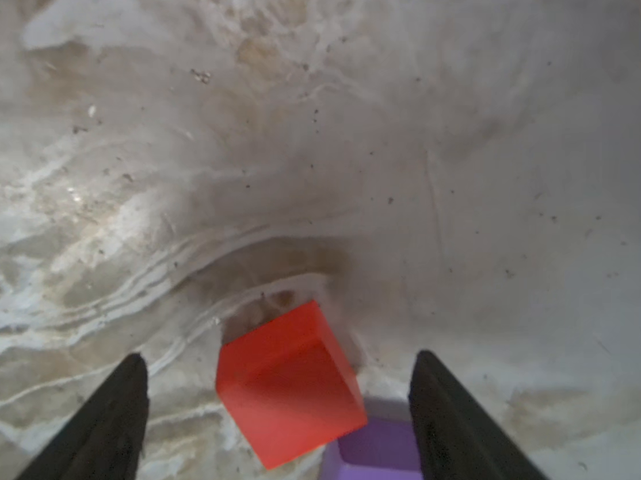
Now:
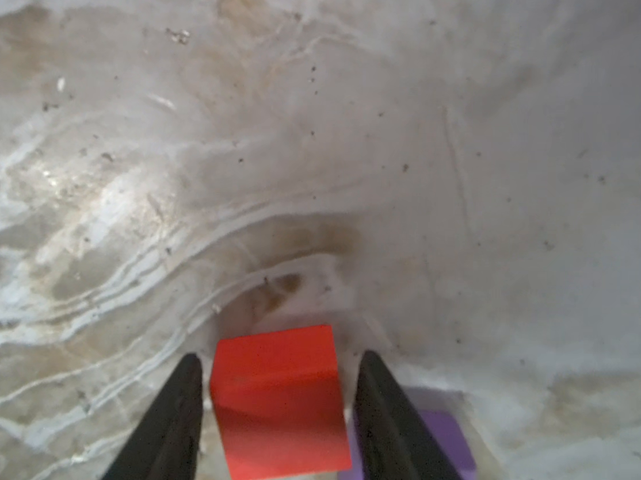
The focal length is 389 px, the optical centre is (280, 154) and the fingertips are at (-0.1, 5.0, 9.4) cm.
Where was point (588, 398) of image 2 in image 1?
[541, 412]
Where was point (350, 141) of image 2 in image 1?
[344, 175]
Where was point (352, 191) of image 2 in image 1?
[344, 218]
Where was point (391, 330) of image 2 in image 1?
[372, 345]
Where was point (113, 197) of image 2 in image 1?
[129, 214]
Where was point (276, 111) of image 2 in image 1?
[282, 146]
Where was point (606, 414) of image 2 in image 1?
[555, 427]
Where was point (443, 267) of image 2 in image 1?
[419, 289]
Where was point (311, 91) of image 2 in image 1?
[313, 130]
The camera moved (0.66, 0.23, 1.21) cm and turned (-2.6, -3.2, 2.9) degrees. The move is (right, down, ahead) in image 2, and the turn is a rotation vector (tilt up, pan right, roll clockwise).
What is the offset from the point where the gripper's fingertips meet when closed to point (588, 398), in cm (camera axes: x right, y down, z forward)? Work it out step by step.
Match in image 1: (541, 412)
Lens distortion: small, but non-square pixels can throw off triangulation
Estimated depth ≈ 10.9 cm
Right of the camera ≈ 8.7 cm
Down from the camera ≈ 6.4 cm
From the fingertips = (right, down, depth) - fingertips = (8.7, 6.4, 10.9) - (-0.1, 5.0, 9.4) = (8.8, 1.4, 1.5) cm
Would the fingertips close on that exact spot? no
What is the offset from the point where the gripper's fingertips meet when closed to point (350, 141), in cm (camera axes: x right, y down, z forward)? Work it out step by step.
Match in image 1: (344, 175)
Lens distortion: small
Without the rotation = (344, 175) rotated by (2.6, 3.2, -2.9) degrees = (367, 154)
Shift in x = 367 - 350 = 17 px
Pixels from centre = 367 - 280 = 87 px
Depth = (focal length × move right - pixels from centre × move ahead) / shift = (389 × 0.66 - 87 × 1.21) / 17 = (256.74 - 105.27) / 17 = 151.47 / 17 = 8.9 cm
Right of the camera = (x - centre x) × depth / focal length = (350 - 280) × 8.9 / 389 = 1.6 cm
Down from the camera = (y - centre y) × depth / focal length = (141 - 154) × 8.9 / 389 = -0.3 cm
From the fingertips = (right, down, depth) - fingertips = (1.6, -0.3, 8.9) - (-0.1, 5.0, 9.4) = (1.7, -5.3, -0.5) cm
Would the fingertips close on that exact spot? no
